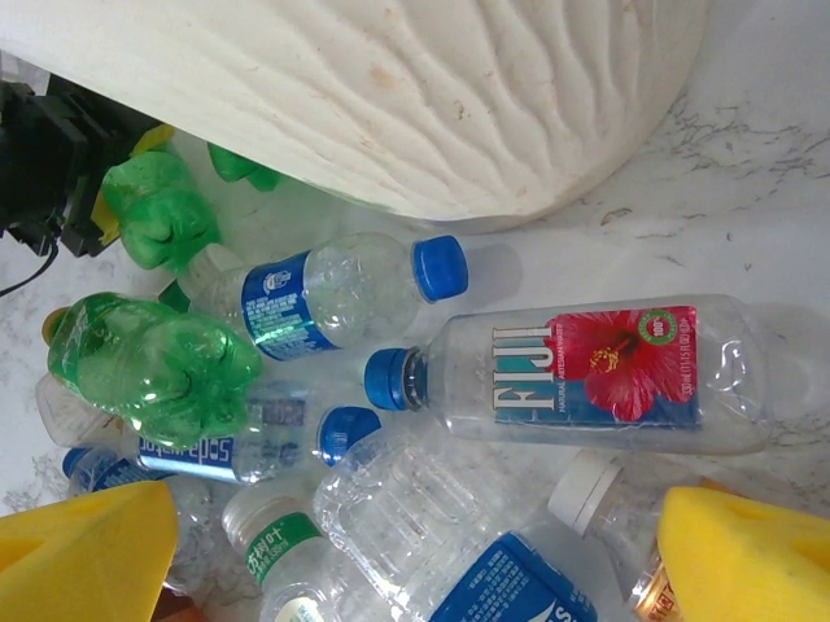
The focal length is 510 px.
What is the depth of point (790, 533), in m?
0.071
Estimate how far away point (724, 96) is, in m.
0.226
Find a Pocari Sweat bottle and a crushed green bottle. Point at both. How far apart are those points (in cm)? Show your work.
Pocari Sweat bottle: pixel (346, 292), depth ~ 24.8 cm
Crushed green bottle: pixel (169, 369), depth ~ 22.0 cm
Difference in the image plane ~ 8.1 cm
Depth difference = 24.8 - 22.0 = 2.8 cm
Distance = sqrt(difference in the image plane**2 + depth difference**2) = sqrt(8.1**2 + 2.8**2) = 8.6 cm
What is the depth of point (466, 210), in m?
0.231
